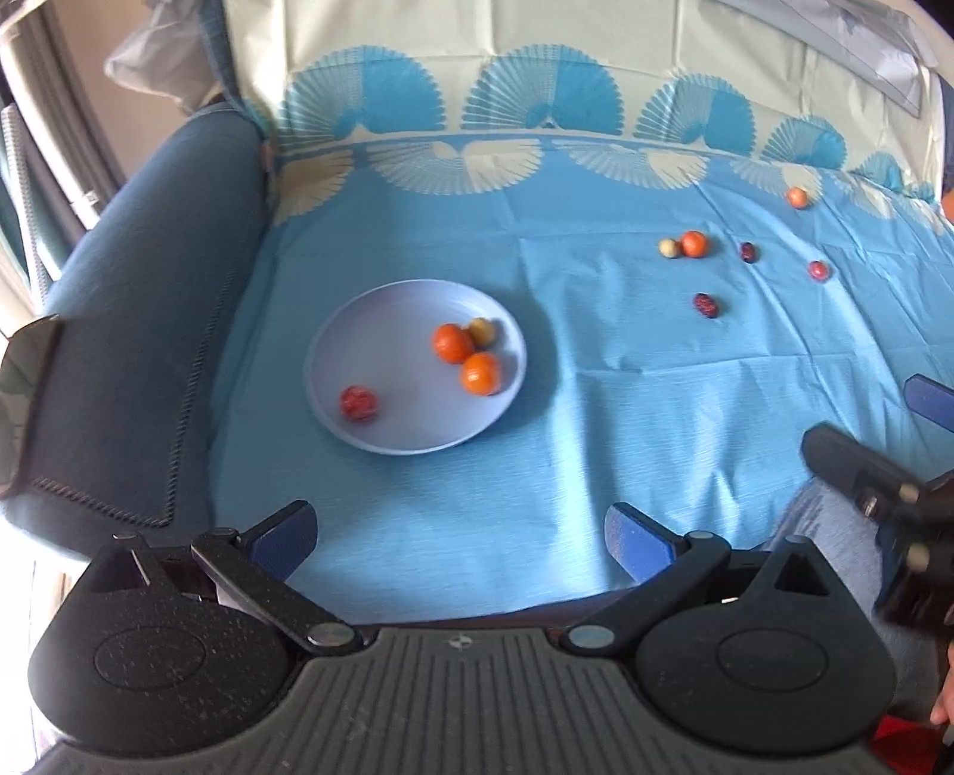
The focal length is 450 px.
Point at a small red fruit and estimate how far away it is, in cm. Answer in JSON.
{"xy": [359, 405], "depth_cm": 36.0}
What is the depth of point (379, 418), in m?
0.37
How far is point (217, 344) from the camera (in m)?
0.41
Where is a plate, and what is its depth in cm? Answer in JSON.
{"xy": [375, 343], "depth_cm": 41.5}
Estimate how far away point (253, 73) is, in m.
0.48
